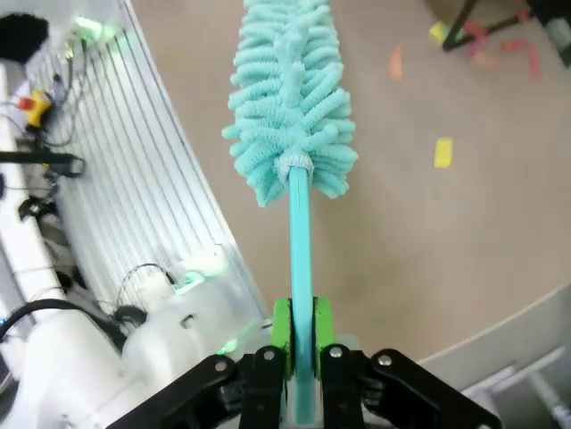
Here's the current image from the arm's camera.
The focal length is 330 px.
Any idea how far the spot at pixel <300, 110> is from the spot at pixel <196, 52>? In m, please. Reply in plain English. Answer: The segment joining the spot at pixel <300, 110> and the spot at pixel <196, 52> has a length of 0.405 meters.
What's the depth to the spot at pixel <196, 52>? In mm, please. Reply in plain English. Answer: The spot at pixel <196, 52> appears at a camera distance of 466 millimeters.
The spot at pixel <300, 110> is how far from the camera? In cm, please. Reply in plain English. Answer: The distance between the lens and the spot at pixel <300, 110> is 15.5 centimeters.
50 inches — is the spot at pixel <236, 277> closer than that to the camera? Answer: yes
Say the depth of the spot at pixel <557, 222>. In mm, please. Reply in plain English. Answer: In this image, the depth of the spot at pixel <557, 222> is roughly 324 millimeters.
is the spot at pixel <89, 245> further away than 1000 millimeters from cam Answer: no
